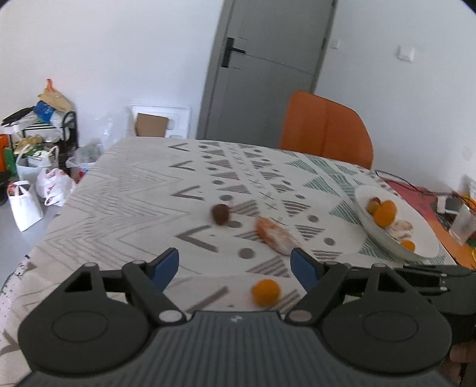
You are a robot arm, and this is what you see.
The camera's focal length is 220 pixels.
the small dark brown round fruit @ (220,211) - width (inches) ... 0.9
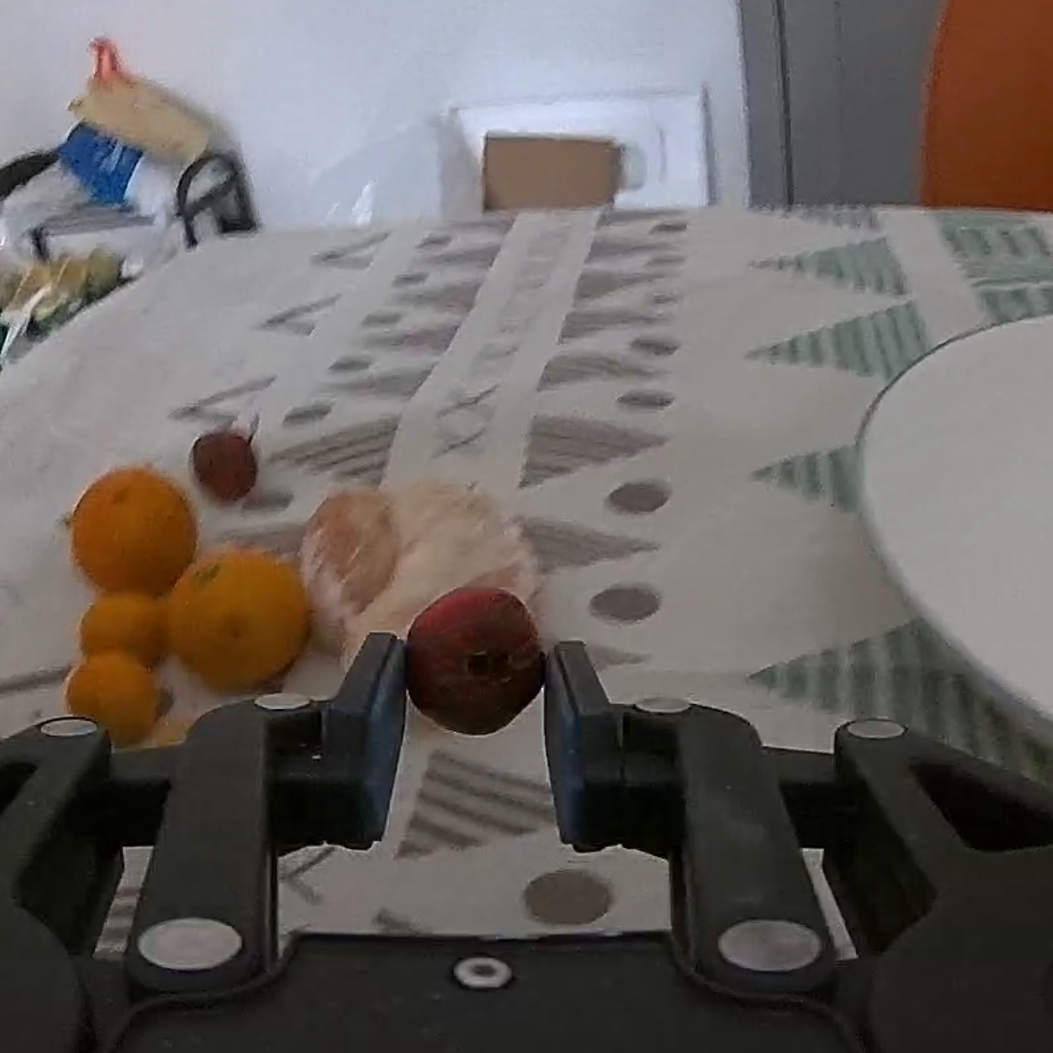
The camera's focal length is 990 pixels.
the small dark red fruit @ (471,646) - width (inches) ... 0.7
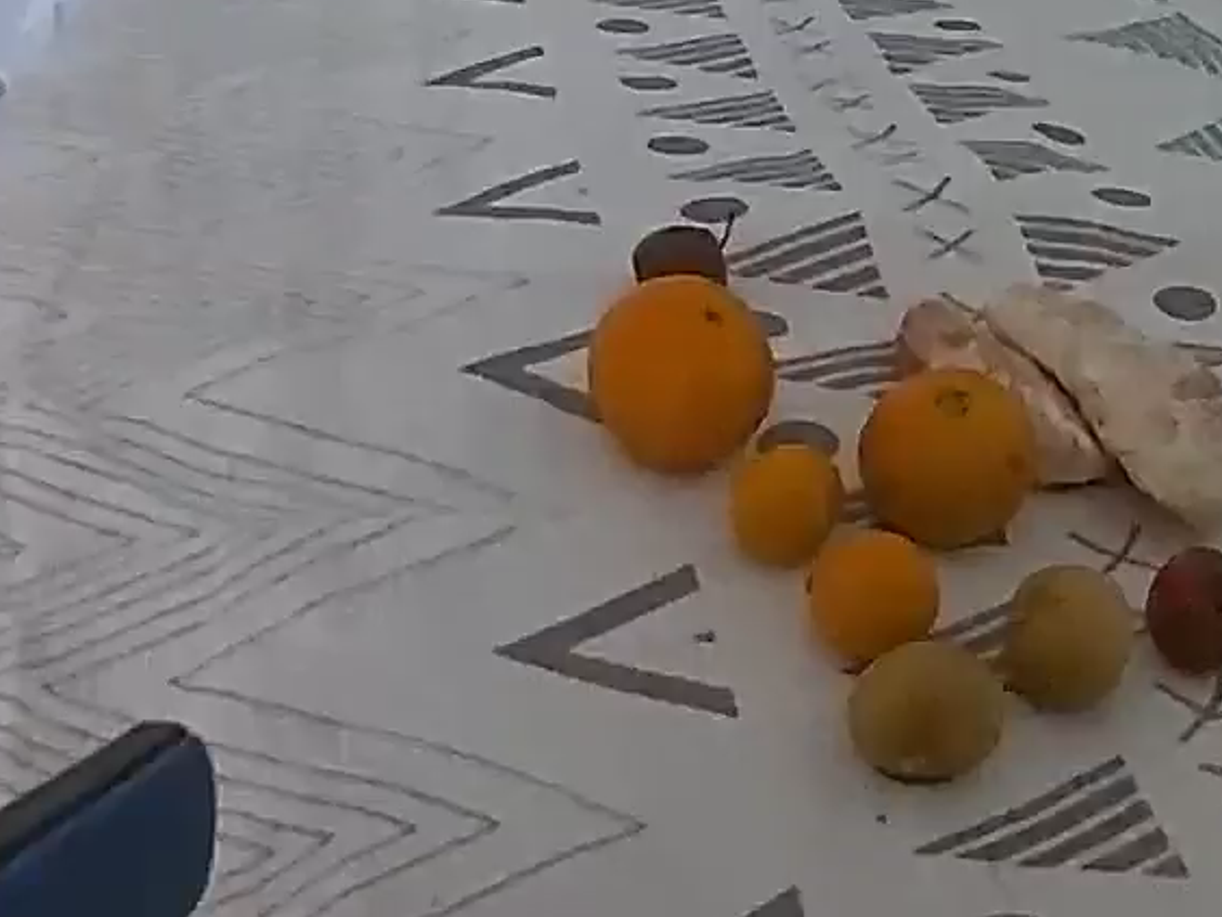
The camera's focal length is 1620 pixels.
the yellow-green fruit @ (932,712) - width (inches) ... 1.2
